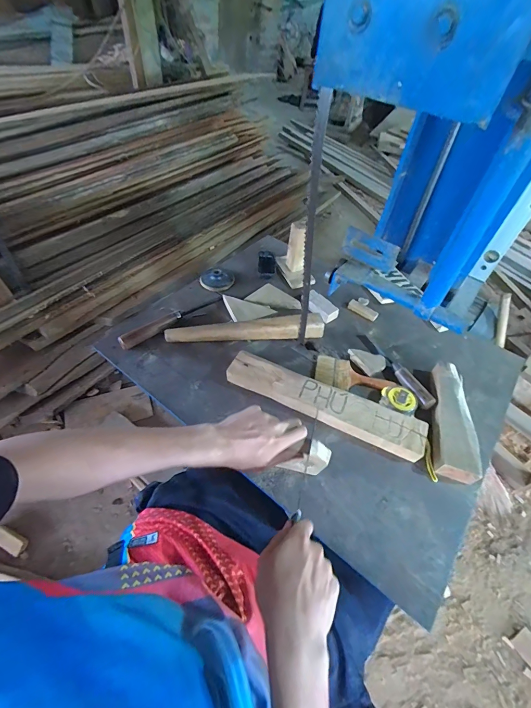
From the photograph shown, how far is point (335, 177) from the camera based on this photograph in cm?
235.1

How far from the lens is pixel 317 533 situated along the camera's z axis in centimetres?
51.9

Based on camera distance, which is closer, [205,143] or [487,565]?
[487,565]

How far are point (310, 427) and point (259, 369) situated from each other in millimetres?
152

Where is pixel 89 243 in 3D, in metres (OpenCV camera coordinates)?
(-0.772, -0.483, 1.426)

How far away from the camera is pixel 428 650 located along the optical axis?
1.01 m

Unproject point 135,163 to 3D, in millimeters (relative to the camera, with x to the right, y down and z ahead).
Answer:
(-596, -870, 1487)

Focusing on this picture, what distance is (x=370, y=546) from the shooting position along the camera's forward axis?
0.51 m

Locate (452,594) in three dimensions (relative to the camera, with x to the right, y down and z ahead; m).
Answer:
(0.635, 0.820, 1.107)

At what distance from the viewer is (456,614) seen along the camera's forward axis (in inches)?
42.43

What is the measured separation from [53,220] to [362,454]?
144.7 centimetres

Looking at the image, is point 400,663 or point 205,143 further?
point 205,143

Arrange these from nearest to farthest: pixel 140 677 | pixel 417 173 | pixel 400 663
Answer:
pixel 140 677, pixel 417 173, pixel 400 663

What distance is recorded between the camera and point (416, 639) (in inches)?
40.32

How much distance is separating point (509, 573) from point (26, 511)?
172.9cm

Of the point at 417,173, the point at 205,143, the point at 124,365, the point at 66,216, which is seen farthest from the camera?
the point at 205,143

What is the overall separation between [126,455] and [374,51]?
52.3 centimetres

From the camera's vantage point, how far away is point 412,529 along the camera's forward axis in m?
0.53

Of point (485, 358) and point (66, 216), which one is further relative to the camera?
point (66, 216)

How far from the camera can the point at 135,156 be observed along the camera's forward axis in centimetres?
147.8

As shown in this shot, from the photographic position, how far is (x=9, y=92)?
1.54 meters

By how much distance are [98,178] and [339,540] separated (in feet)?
5.22

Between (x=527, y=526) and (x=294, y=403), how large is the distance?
4.209 feet
